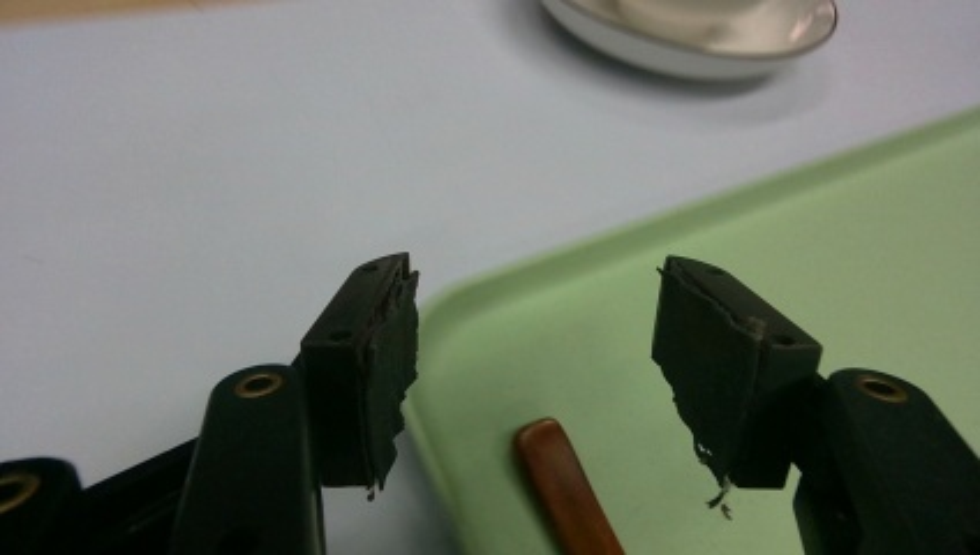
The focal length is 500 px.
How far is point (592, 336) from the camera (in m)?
0.168
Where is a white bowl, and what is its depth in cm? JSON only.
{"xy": [678, 49], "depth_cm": 23.7}
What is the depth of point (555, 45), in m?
0.288
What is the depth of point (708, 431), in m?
0.086
